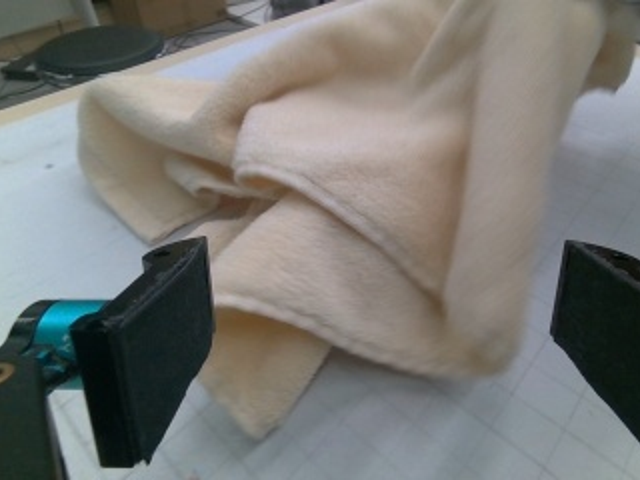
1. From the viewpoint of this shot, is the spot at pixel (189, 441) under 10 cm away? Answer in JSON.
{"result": false}
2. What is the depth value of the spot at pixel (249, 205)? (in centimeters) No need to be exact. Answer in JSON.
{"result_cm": 28}
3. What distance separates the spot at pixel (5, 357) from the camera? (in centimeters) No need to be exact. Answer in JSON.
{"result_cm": 7}
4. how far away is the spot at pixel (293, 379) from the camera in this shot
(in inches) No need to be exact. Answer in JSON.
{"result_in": 7}
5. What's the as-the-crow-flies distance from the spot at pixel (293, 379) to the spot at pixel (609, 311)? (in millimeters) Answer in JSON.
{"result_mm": 128}
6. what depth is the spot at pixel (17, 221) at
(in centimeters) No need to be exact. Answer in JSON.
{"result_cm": 29}
